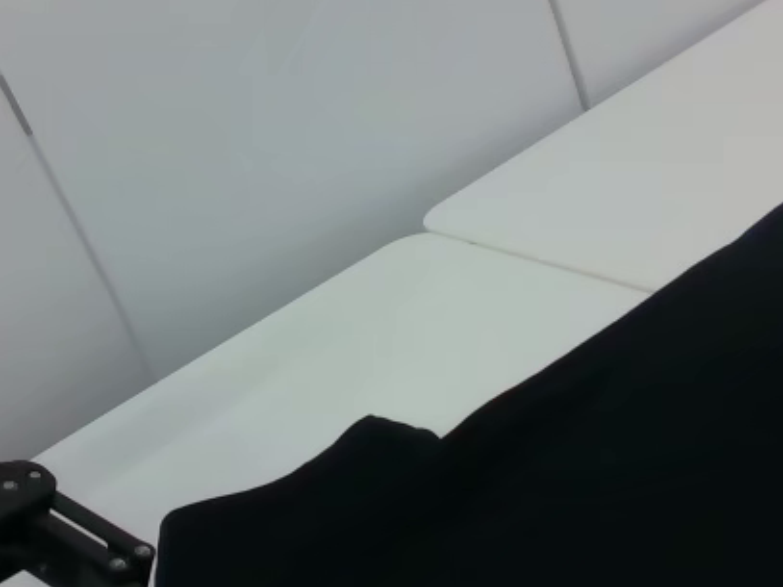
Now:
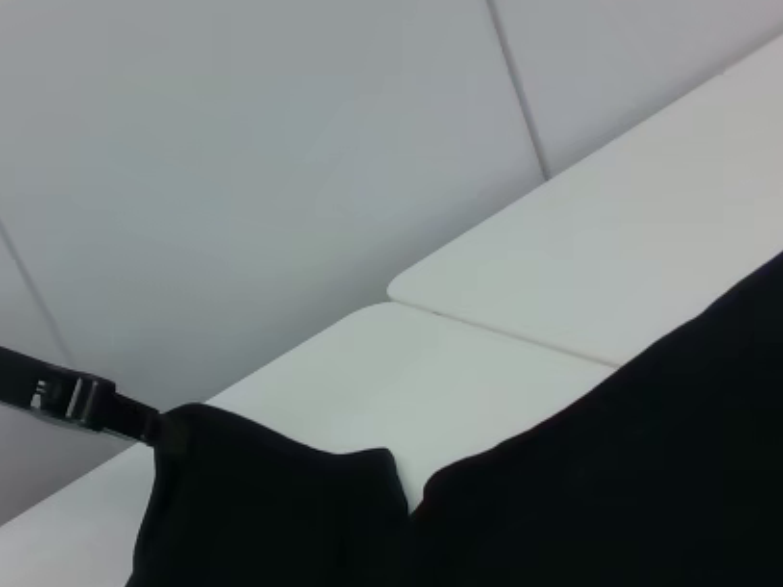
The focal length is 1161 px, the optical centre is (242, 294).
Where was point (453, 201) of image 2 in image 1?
[489, 132]
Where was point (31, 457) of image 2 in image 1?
[74, 384]
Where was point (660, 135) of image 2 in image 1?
[700, 65]
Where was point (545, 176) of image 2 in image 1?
[583, 106]
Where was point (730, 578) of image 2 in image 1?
[754, 491]
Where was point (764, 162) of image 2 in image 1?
out of view
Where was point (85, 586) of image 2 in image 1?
[127, 504]
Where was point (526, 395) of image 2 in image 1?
[558, 321]
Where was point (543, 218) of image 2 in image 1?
[580, 149]
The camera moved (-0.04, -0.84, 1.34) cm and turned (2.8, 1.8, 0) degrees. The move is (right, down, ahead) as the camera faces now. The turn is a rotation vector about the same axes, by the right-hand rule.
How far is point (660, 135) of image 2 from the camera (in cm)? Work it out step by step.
Same point in image 1: (700, 65)
Lens distortion: small
Corrected for the turn = (700, 65) rotated by (-2.8, -1.8, 0) degrees = (655, 126)
Disparity in y = 126 - 135 = -9 px, too small to triangulate
Estimated depth ≈ 86.2 cm
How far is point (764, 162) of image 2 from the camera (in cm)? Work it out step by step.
Same point in image 1: out of view, so can't triangulate
Estimated depth ≈ 75.2 cm
